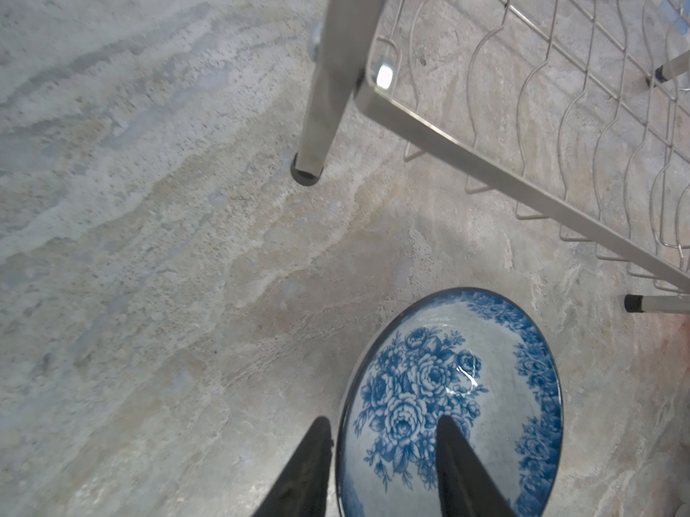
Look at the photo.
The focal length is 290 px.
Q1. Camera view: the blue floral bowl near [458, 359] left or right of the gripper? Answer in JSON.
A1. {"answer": "right"}

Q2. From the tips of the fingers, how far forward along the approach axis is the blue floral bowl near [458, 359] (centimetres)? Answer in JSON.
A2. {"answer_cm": 5.7}

